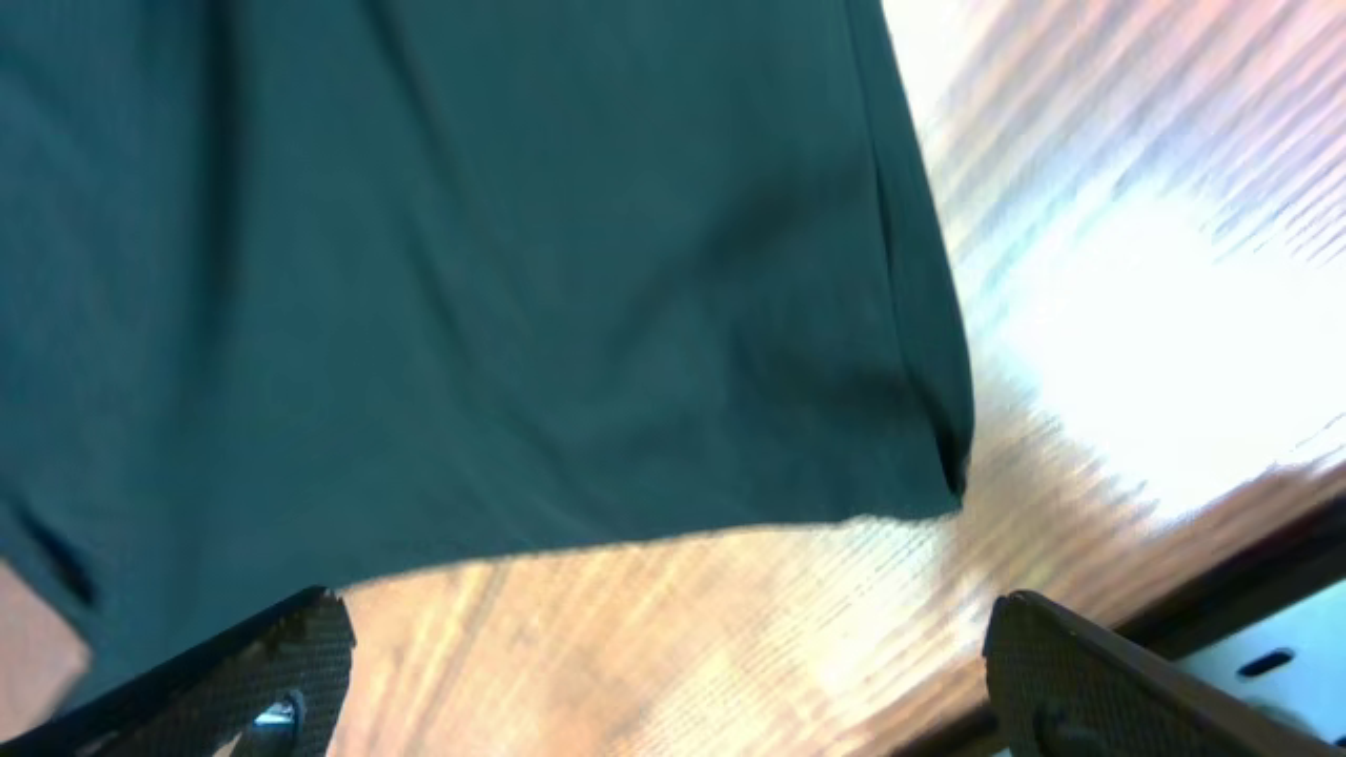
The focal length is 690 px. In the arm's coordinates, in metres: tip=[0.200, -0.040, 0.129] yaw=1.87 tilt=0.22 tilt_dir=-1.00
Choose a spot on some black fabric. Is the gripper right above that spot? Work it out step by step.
Black fabric: pixel (478, 287)
Spot straight below the gripper: (762, 283)
Gap right in the image ≈ -0.099 m
Gap up in the image ≈ -0.010 m
Image right, in the arm's axes = (cos(yaw), sin(yaw)) = (cos(1.87), sin(1.87)) = (-0.295, 0.956)
Image up, in the arm's axes = (-sin(yaw), cos(yaw)) = (-0.956, -0.295)
Move = gap right × image right + gap up × image up = -0.099 × (-0.295, 0.956) + (-0.010) × (-0.956, -0.295) = (0.039, -0.092) m
Target = tip + move = (0.200, -0.040) + (0.039, -0.092) = (0.239, -0.132) m
Length of the move = √(0.039² + (-0.092)²) = 0.100 m
Lined up (within 0.02 m)? 0.100 ≥ 0.02, so no
